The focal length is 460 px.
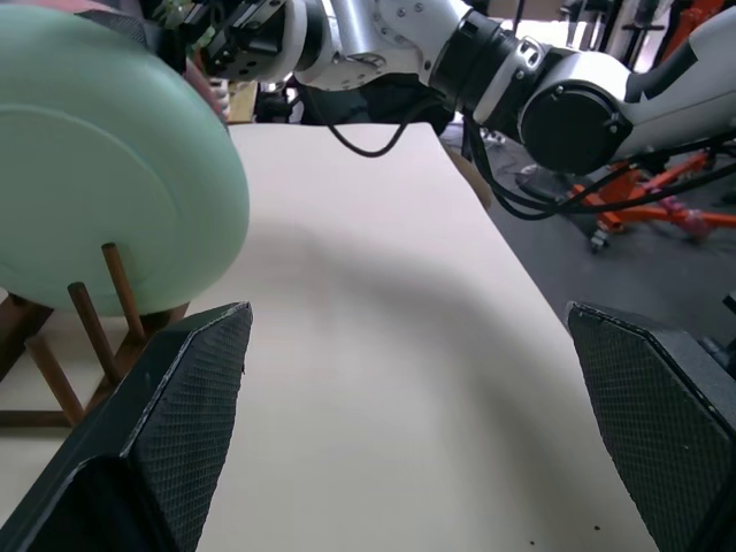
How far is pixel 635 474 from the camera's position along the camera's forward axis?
0.249 ft

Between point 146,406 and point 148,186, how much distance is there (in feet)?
0.664

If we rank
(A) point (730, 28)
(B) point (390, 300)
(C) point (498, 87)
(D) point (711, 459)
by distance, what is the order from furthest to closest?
(B) point (390, 300), (C) point (498, 87), (A) point (730, 28), (D) point (711, 459)

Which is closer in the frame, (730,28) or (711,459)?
(711,459)

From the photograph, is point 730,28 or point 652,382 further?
point 730,28

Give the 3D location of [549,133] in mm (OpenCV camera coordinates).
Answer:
(117, -94, 288)

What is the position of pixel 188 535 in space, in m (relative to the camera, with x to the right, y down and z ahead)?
(-0.026, 0.038, 0.067)

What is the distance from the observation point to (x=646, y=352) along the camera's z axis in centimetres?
7.4

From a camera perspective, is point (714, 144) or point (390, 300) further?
point (390, 300)

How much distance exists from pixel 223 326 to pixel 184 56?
0.827 feet

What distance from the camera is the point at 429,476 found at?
0.251m

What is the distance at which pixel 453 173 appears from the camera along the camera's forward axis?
590mm

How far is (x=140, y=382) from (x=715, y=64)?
318 millimetres

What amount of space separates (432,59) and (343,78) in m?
0.067

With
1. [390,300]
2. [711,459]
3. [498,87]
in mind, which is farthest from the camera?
[390,300]

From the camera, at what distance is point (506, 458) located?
0.262 metres

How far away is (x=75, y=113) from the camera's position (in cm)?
20.6

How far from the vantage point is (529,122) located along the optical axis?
288 millimetres

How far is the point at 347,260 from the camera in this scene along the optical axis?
1.375 ft

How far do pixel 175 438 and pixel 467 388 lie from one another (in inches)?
10.29

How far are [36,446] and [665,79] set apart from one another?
0.421 m

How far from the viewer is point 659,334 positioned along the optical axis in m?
0.074

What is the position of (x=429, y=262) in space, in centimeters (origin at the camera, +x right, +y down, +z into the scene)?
(5.8, -1.6, 42.1)
